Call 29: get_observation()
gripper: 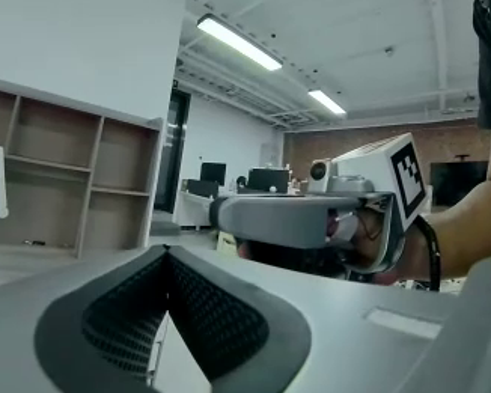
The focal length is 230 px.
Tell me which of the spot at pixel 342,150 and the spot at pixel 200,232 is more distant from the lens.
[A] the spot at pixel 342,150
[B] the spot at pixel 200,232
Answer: A
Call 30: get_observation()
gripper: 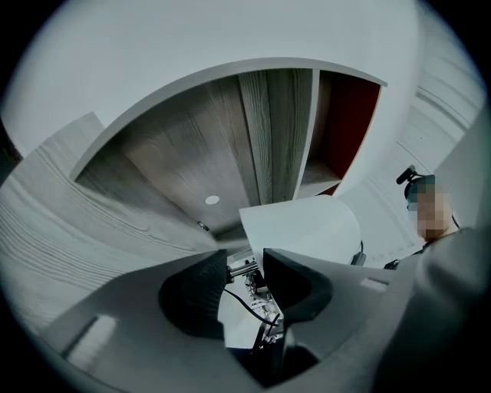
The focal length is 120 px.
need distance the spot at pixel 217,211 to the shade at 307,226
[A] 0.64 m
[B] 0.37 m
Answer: B
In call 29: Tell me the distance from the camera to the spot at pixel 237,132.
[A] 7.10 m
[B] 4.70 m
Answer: B
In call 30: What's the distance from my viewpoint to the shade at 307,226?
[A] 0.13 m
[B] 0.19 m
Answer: A
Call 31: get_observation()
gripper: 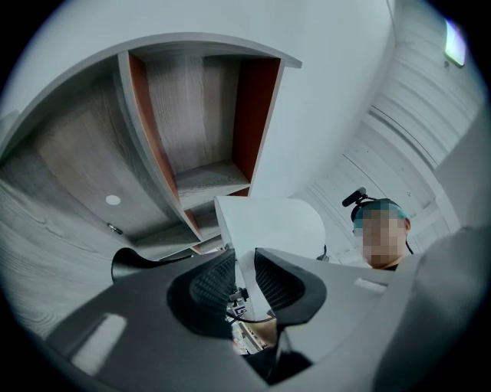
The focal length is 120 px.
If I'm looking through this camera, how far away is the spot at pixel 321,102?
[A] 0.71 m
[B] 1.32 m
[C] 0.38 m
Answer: C
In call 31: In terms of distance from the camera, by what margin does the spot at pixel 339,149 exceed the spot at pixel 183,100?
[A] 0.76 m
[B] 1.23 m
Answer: A
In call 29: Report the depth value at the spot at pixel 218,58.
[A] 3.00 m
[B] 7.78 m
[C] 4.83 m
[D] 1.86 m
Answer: A
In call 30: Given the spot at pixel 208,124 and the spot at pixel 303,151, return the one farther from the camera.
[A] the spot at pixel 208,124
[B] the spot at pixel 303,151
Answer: A
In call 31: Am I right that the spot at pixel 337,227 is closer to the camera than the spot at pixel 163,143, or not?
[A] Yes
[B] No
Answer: B
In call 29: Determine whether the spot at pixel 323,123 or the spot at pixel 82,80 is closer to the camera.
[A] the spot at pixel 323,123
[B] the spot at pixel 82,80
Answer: B
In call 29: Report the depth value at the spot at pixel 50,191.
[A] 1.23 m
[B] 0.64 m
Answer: B
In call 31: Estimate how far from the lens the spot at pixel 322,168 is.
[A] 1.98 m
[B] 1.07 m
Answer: B
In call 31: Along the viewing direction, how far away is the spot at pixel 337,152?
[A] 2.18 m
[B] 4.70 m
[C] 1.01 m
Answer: C
